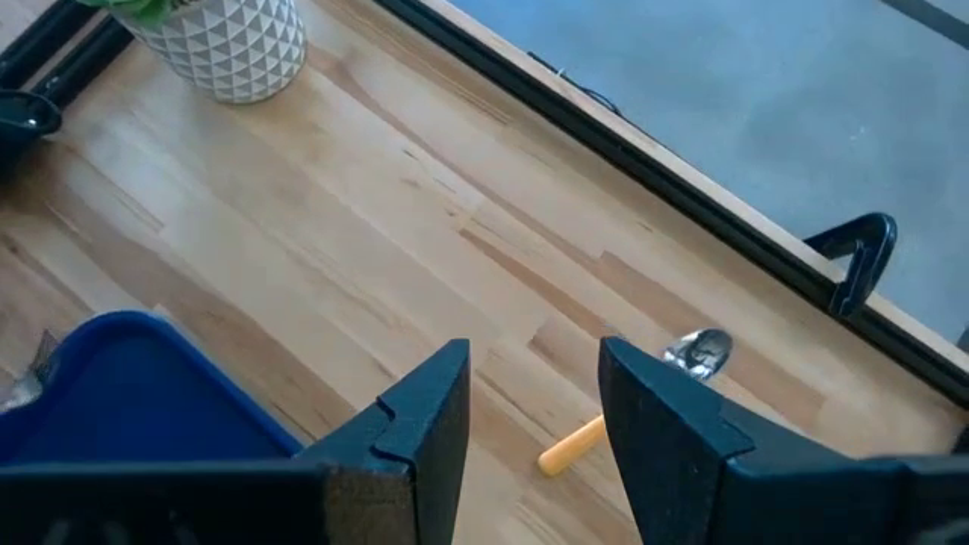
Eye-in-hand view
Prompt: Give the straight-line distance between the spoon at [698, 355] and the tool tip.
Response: 34.7 centimeters

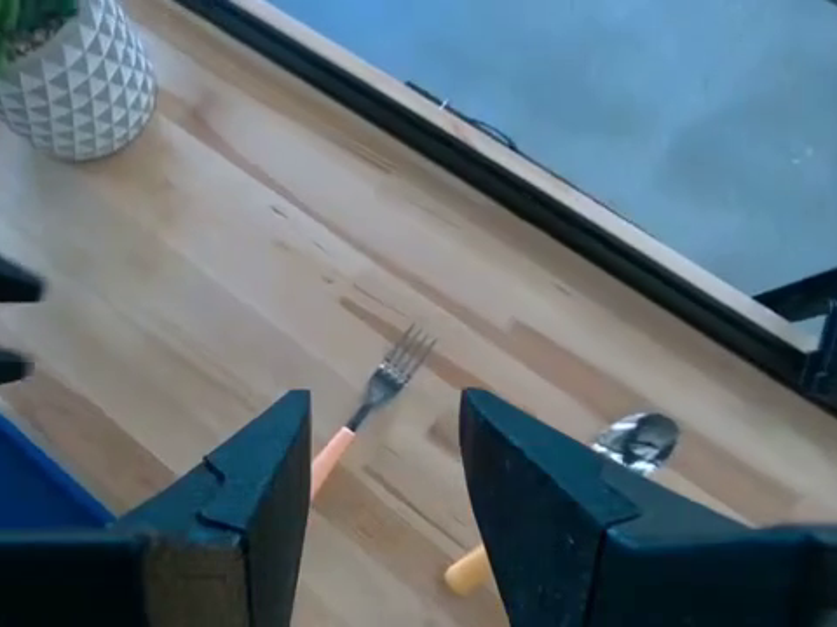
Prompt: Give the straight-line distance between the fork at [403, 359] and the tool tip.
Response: 32.7 centimeters

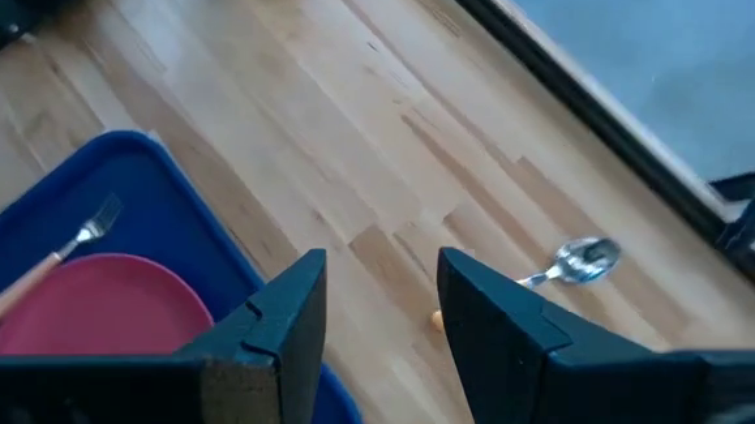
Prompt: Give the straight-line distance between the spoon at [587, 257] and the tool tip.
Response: 38.2 centimeters

